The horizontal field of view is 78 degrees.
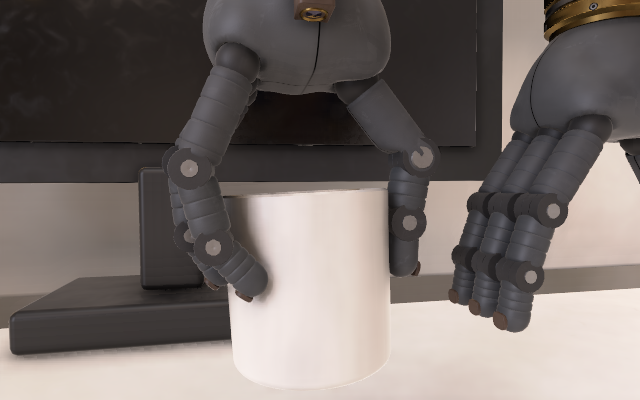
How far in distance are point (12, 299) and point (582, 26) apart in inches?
52.47

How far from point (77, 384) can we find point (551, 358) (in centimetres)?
47.4

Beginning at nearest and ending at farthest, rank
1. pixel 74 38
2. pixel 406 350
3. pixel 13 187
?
pixel 406 350 < pixel 74 38 < pixel 13 187

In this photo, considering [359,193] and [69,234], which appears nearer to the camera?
[359,193]

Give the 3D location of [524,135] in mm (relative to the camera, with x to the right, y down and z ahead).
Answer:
(126, -40, 245)

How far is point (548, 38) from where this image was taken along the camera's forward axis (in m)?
0.247

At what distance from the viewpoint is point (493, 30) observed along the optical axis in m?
0.598

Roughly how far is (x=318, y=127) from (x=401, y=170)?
1.151 ft

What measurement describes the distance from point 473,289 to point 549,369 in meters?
0.249

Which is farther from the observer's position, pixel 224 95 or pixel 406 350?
pixel 406 350

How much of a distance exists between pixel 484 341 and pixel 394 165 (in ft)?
1.147

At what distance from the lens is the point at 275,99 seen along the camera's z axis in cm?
53.2

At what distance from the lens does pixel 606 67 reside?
20.2cm

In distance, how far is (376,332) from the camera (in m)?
0.192

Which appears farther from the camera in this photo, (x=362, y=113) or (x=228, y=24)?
(x=362, y=113)

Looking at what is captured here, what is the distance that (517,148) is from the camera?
24.4cm

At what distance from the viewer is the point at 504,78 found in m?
0.903

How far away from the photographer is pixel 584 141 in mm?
198

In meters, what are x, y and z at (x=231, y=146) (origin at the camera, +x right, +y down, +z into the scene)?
(-0.118, -0.072, 0.534)

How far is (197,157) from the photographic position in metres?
0.164

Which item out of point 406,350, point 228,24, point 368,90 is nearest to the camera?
point 228,24

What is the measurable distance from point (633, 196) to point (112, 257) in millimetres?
1190

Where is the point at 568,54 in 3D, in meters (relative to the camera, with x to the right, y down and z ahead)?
(0.133, -0.078, 0.214)
